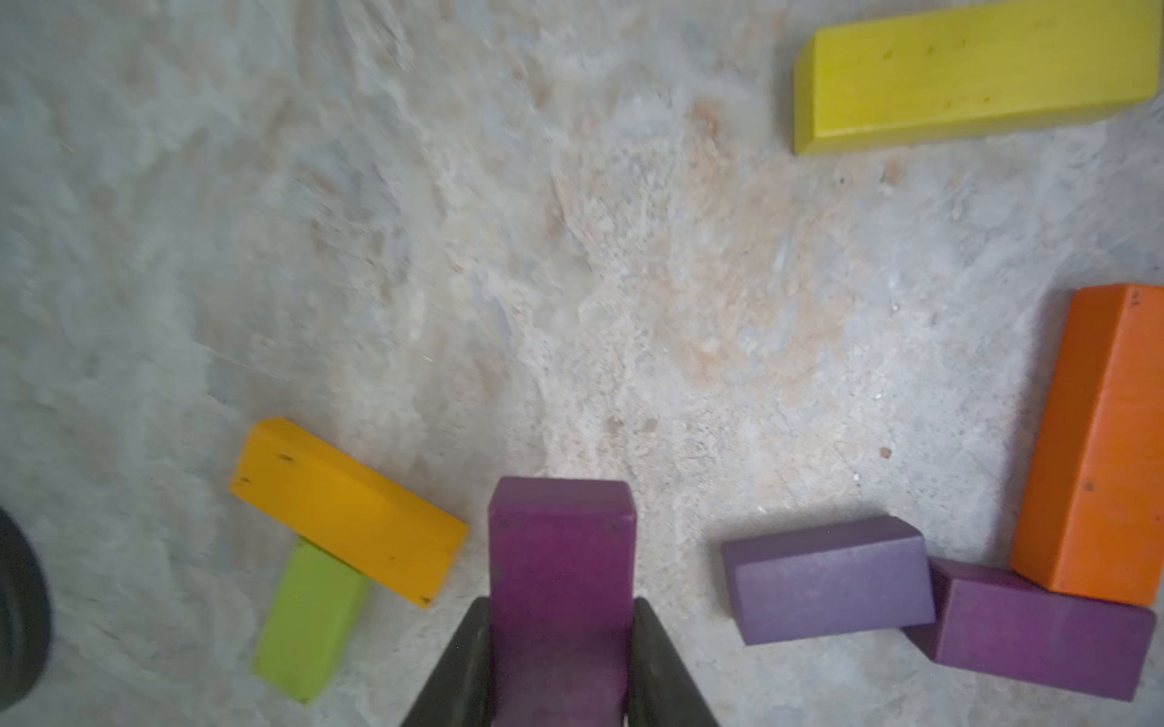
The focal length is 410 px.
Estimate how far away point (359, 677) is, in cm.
17.0
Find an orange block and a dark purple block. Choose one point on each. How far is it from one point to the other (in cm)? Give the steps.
Orange block: at (398, 538), depth ≈ 14.7 cm
Dark purple block: at (834, 579), depth ≈ 13.2 cm
Difference in the image plane ≈ 14.8 cm
Depth difference = 14.7 − 13.2 = 1.5 cm
Total distance = √(difference in the image plane² + depth difference²) = √(14.8² + 1.5²) = 14.9 cm
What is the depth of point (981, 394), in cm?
13.5
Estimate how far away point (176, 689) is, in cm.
18.1
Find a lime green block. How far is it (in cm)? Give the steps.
Location: (321, 594)
Edges: (270, 608), (347, 639)
Span in the image = √((347 − 270)² + (639 − 608)²) = 83 px
Actual span ≈ 3.1 cm
Distance from the camera = focal length × actual span / span in the image = 410 × 3.1 / 83 = 15.3 cm
